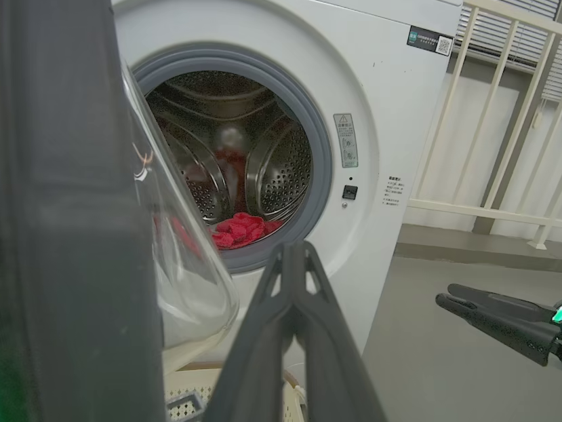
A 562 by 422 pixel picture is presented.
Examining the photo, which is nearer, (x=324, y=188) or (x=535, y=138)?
(x=324, y=188)

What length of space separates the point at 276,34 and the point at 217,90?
0.291 metres

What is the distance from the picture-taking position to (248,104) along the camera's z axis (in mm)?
700

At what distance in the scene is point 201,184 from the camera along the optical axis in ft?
2.632

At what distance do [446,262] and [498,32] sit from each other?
1042 millimetres

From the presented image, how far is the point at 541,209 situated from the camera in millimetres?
1530

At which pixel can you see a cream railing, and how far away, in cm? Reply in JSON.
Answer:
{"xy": [548, 29], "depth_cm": 134.0}

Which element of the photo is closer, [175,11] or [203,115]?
[175,11]

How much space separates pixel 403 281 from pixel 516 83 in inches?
41.84

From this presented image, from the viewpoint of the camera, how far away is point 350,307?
55.8cm

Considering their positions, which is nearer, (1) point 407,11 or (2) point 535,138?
(1) point 407,11

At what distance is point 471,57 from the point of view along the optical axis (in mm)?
1337

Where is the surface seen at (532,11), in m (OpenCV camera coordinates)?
(1.161, -0.923, 1.373)

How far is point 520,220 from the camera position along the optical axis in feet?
4.836

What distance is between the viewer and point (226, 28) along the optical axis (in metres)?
0.402

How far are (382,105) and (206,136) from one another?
1.431 ft

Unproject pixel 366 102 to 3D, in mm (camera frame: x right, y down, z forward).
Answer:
(116, -149, 440)

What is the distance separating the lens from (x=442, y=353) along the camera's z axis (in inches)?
33.62
